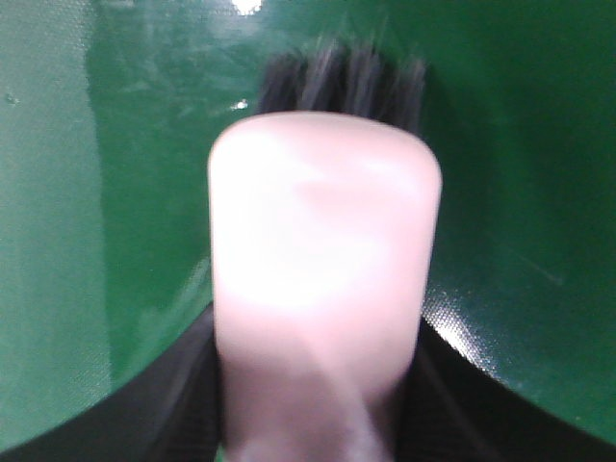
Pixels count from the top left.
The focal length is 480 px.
Estimate how far from the lens point x=160, y=146 is.
Answer: 13.4 centimeters.
Which is the far one, point x=119, y=102 or point x=422, y=276?
Answer: Point x=119, y=102.
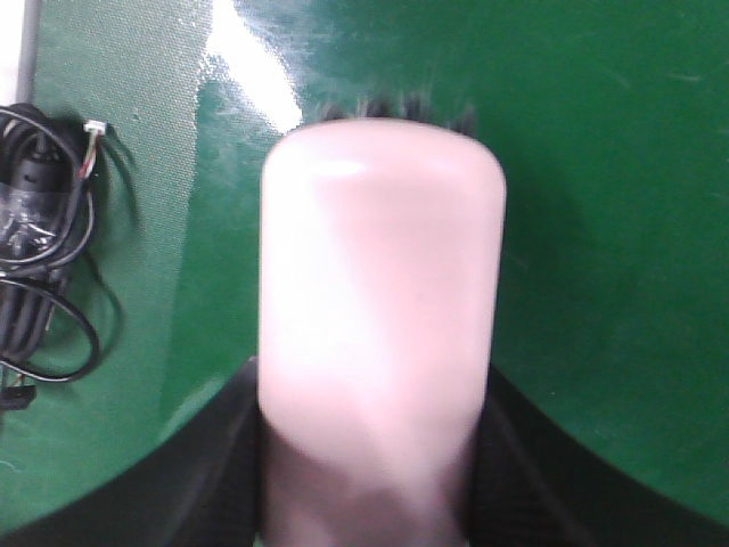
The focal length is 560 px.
Estimate how far from the lens point x=272, y=196 is.
Answer: 10.0 centimeters.
Which is the far one, point x=475, y=19 or point x=324, y=241?
Answer: Point x=475, y=19.
